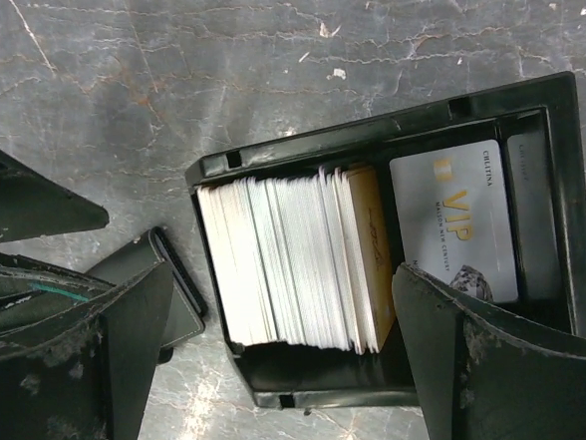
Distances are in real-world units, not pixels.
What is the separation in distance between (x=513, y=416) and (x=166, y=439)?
0.313 meters

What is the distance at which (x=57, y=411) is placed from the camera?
7.4cm

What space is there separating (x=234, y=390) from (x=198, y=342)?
1.72 inches

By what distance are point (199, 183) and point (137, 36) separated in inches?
5.48

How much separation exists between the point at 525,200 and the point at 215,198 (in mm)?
150

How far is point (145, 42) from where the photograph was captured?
0.257 meters

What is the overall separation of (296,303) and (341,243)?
39 mm

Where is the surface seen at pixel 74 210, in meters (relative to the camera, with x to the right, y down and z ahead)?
(-0.136, -0.006, 0.238)

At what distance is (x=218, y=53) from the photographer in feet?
0.796

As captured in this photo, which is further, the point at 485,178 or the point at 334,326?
the point at 485,178

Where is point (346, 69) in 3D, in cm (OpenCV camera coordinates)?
(3.0, -8.5, 22.2)

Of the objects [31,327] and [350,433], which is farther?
[350,433]

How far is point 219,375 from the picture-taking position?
28.4cm

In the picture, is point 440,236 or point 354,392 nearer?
point 354,392

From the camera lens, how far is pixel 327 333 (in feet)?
0.628

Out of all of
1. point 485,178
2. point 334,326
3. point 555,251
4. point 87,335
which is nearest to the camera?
point 87,335

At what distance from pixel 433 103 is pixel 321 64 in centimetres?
10.2

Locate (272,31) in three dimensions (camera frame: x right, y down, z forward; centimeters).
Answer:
(-1.2, -11.1, 23.0)

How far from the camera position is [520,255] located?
211 millimetres

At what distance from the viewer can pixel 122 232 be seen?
28.9cm

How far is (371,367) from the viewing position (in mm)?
180

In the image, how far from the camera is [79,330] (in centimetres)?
8.4

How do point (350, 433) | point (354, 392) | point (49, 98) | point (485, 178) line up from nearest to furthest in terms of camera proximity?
point (354, 392), point (485, 178), point (350, 433), point (49, 98)
